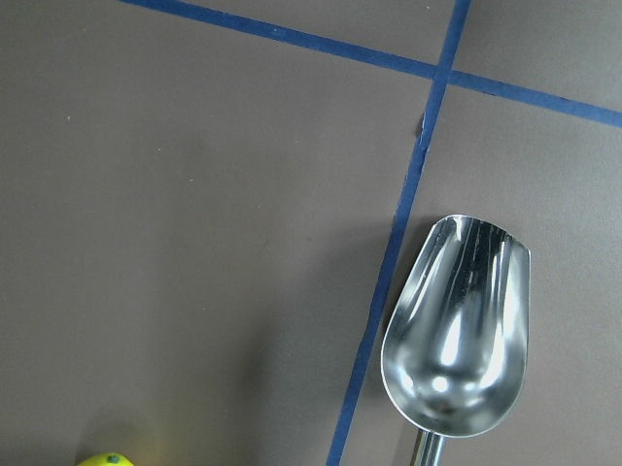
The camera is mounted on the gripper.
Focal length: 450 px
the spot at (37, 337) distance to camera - 352 mm
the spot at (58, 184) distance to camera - 338 mm
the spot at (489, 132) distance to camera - 321 mm
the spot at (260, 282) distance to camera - 340 mm
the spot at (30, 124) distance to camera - 334 mm
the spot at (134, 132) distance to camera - 332 mm
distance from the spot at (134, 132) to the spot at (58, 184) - 71 mm
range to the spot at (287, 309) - 341 mm
